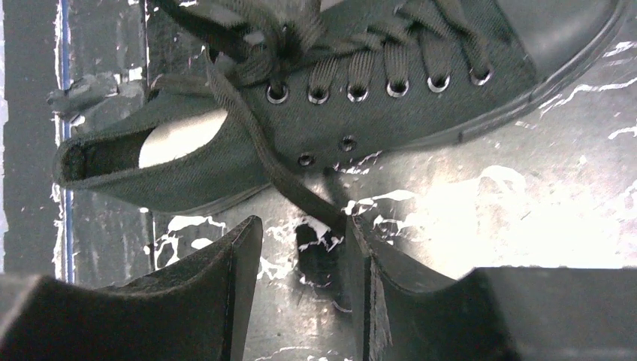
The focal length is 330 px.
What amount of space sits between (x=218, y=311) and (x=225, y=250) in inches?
0.85

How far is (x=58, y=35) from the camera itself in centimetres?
23.8

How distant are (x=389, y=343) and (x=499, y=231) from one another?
0.416 ft

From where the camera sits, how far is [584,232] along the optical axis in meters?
0.155

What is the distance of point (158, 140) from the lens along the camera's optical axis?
155 millimetres

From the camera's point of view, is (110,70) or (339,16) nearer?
(339,16)

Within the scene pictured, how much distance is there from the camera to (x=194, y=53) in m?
0.211

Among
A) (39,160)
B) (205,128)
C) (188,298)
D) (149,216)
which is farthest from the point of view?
(39,160)

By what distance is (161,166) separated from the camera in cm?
13.8

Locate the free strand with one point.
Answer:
(278,165)

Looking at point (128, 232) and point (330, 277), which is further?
point (128, 232)

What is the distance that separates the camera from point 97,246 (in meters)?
0.217

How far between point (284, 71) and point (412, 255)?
11.2 centimetres

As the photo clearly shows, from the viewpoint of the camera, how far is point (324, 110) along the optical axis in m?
0.134

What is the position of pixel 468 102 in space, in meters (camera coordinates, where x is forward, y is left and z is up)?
(0.134, -0.062, 0.034)

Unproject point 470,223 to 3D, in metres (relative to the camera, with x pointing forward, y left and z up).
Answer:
(0.166, -0.078, -0.020)

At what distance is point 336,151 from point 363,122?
19 millimetres

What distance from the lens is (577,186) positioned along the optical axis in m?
0.157
